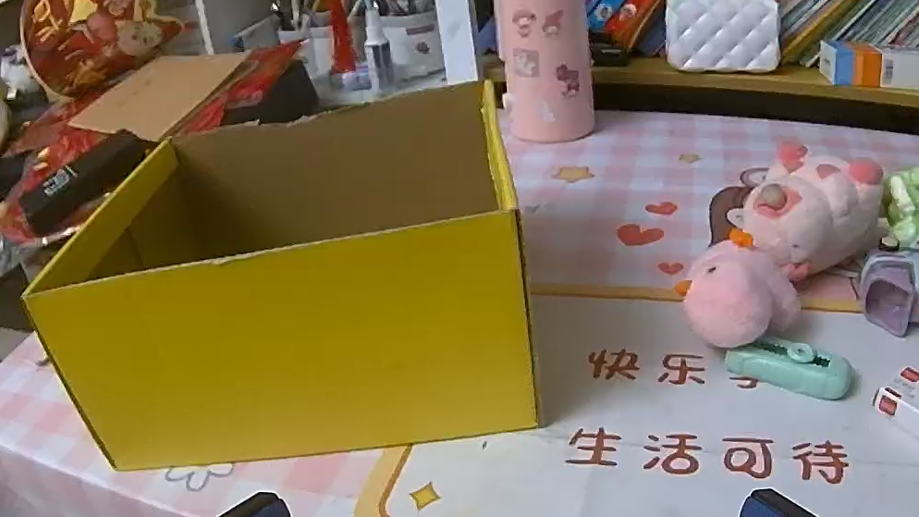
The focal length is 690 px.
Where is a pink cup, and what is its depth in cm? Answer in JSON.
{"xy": [539, 6], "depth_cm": 59.0}
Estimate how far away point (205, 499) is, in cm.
32.0
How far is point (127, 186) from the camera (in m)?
0.378
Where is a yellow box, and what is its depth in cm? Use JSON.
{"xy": [308, 287], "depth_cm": 28.8}
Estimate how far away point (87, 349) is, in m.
0.291
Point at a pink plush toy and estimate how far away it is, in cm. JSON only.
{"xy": [734, 290], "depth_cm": 33.8}
